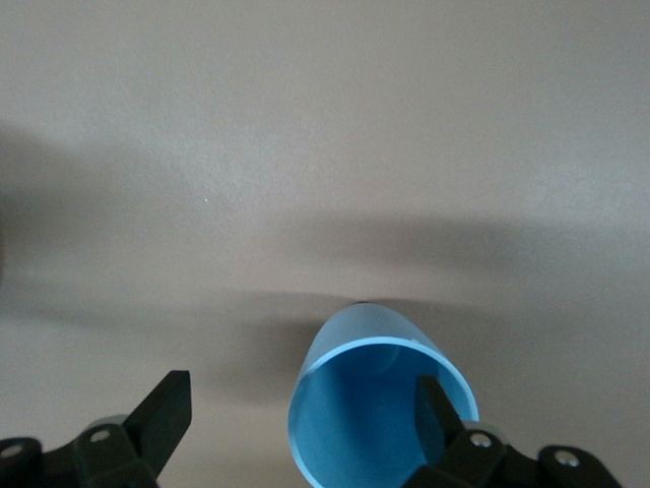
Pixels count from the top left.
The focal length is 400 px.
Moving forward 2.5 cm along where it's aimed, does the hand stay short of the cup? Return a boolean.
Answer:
true
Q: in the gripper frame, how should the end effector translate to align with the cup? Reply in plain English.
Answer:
To aim the arm at the cup, jog it 2.3 cm to the right and 4.3 cm down.
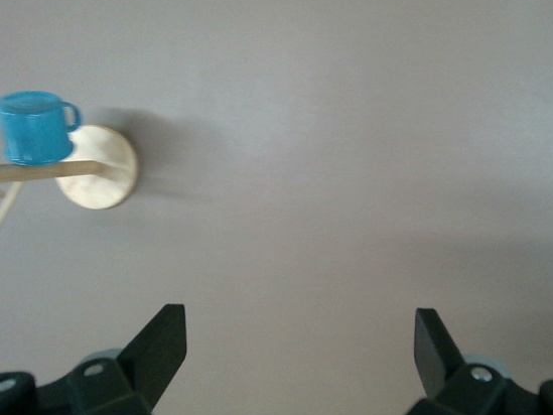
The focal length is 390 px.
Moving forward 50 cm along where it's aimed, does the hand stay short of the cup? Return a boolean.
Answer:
false
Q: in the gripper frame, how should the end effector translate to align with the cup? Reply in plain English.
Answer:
To aim the arm at the cup, jog it 32.3 cm to the left and 10.7 cm up.
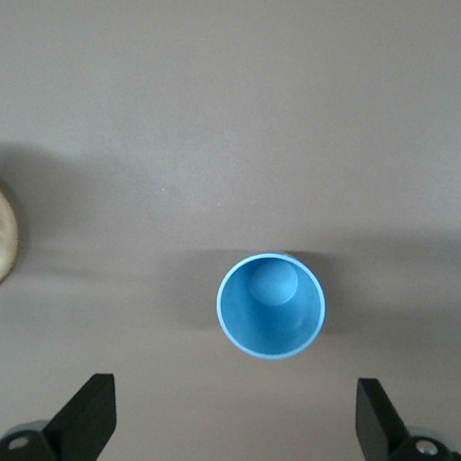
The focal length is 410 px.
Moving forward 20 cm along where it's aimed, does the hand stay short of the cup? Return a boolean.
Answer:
true
